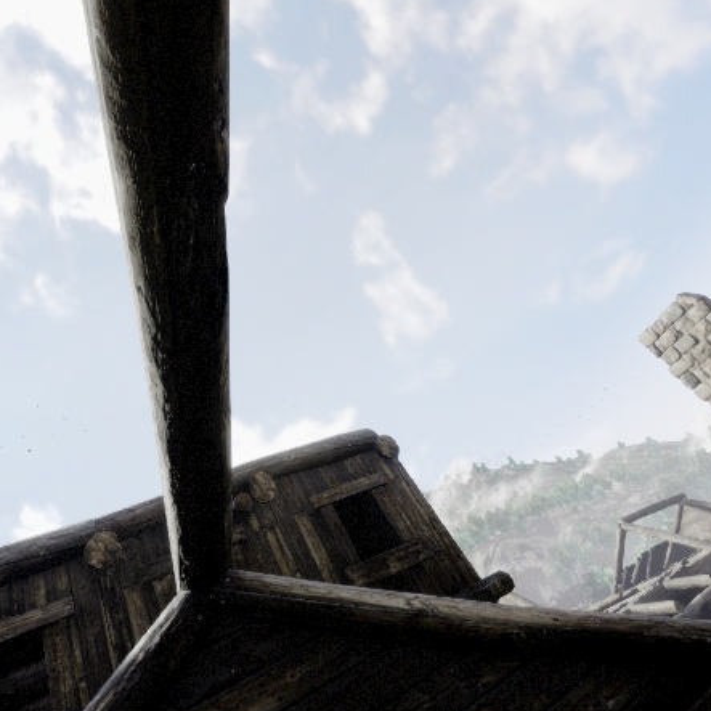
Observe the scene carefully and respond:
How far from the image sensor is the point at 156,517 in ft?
22.6

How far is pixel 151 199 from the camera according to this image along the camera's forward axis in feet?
6.07

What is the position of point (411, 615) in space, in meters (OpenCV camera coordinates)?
(0.43, 2.04, 4.23)

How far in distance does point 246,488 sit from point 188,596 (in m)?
3.63

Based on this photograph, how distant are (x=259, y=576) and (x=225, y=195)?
3241 millimetres

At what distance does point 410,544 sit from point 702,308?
11.6 meters

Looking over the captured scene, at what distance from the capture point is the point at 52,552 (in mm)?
6277

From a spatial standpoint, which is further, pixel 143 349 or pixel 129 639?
pixel 129 639

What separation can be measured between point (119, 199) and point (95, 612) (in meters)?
5.81

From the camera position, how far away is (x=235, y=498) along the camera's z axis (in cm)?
738

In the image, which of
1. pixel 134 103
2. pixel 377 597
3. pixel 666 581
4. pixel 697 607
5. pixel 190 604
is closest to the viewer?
pixel 134 103

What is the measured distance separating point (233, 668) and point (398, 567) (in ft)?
13.0

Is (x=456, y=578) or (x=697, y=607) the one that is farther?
(x=697, y=607)

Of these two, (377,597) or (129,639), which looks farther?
(129,639)

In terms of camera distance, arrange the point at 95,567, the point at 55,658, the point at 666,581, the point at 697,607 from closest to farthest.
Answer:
the point at 55,658 → the point at 95,567 → the point at 697,607 → the point at 666,581

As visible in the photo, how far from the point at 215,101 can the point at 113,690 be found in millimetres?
3641

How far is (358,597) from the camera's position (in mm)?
4240

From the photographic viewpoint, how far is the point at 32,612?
5.78m

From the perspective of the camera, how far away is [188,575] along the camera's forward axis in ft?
13.1

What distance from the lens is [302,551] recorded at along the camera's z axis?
7.23 metres

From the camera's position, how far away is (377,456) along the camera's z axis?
871 centimetres

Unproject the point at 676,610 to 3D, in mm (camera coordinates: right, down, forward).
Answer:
(12117, 9597, 20512)

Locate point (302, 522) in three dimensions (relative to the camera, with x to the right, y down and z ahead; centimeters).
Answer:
(-78, 235, 750)
